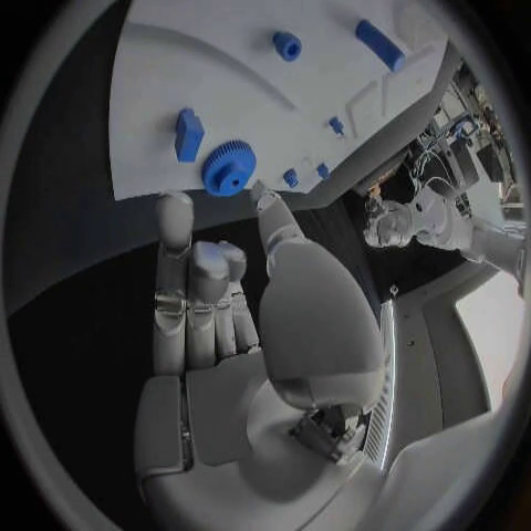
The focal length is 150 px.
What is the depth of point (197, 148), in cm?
8.2
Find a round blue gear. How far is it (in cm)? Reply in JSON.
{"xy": [227, 170], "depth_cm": 13.2}
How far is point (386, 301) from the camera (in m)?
2.127
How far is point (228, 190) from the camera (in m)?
0.151
